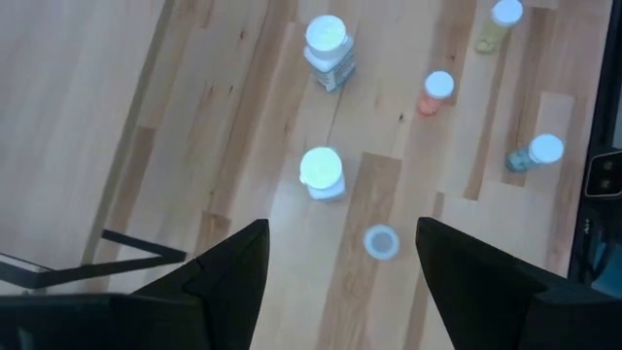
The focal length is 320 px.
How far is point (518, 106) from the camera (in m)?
0.35
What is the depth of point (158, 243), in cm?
38.7
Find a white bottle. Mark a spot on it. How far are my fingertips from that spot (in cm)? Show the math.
Where the fingertips would meet: at (343, 233), depth ≈ 11.0 cm
White bottle: at (323, 174), depth ≈ 28.5 cm
Forward = object depth - fingertip depth = 28.5 - 11.0 = 17.5 cm
Right of the fingertips ≈ -0.2 cm
Down from the fingertips ≈ -2.3 cm
Total distance = √(forward² + right² + down²) = √(17.5² + (-0.2)² + (-2.3)²) = 17.7 cm
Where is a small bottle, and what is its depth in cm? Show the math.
Pixel: (382, 241)
Edges: (363, 242), (399, 242)
Size in the image = 399 - 363 = 36 px
True size ≈ 3.3 cm
Depth = focal length × true size / size in the image = 320 × 3.3 / 36 = 29.3 cm
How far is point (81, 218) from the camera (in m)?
0.24
